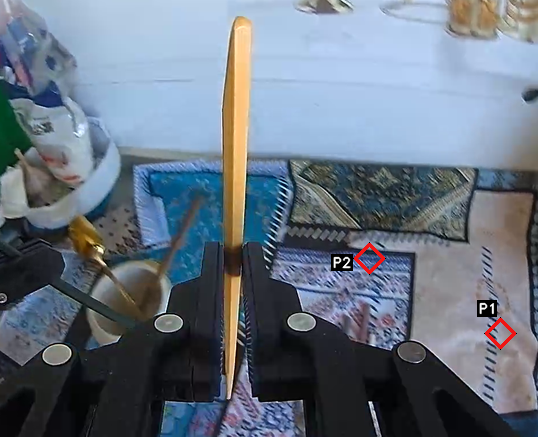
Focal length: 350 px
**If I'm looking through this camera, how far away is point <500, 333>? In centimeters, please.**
Roughly 32.4 centimeters

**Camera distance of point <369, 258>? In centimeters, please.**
Roughly 41.4 centimeters

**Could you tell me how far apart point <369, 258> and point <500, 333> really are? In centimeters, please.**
Roughly 18.8 centimeters

